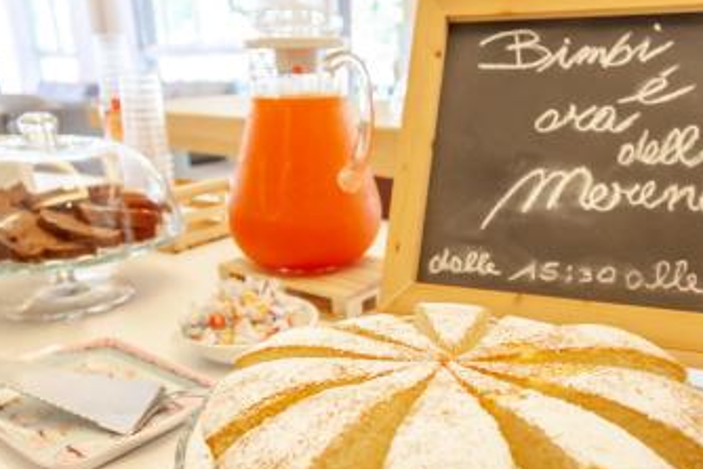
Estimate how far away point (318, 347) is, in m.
0.41
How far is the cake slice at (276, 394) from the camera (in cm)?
36.6
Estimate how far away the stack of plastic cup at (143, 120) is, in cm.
105.3
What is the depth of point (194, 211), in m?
1.03
